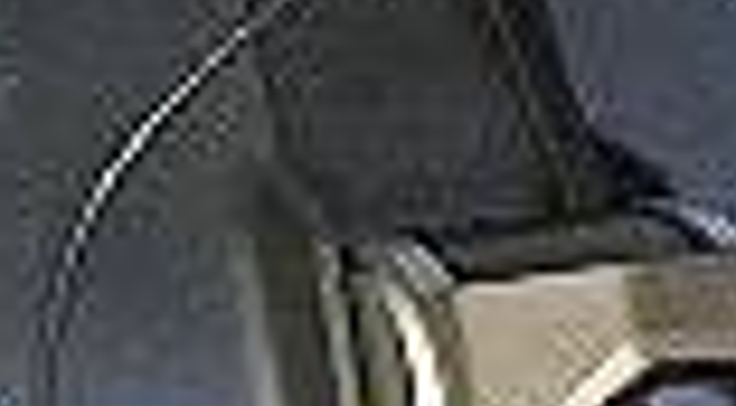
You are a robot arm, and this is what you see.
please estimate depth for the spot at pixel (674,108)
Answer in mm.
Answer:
approximately 564 millimeters
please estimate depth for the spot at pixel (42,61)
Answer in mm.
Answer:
approximately 409 millimeters
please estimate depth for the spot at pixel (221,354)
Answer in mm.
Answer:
approximately 399 millimeters
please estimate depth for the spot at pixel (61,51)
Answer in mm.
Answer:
approximately 415 millimeters
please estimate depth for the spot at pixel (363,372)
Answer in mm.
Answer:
approximately 390 millimeters
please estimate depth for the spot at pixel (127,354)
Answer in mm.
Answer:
approximately 382 millimeters
